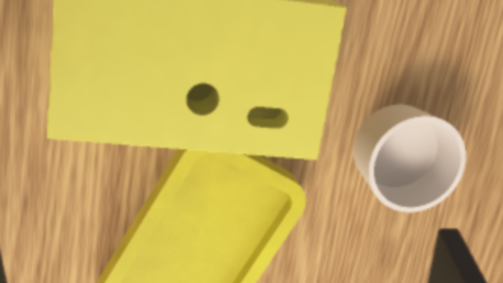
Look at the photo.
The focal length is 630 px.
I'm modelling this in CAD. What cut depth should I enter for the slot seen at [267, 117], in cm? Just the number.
1.3

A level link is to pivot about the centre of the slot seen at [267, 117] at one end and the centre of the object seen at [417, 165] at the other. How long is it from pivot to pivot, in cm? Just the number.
8.0

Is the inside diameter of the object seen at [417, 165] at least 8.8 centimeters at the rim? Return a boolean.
False

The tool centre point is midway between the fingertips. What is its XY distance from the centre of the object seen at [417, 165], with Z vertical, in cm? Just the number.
11.9

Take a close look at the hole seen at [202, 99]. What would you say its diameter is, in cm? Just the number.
1.3

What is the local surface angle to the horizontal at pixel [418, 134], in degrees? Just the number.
0

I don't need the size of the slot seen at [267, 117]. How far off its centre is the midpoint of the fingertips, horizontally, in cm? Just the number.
3.9

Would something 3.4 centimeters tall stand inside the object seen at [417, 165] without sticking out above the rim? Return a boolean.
False

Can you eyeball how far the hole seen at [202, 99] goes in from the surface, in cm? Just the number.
2.0

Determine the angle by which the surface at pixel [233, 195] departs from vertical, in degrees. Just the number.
90

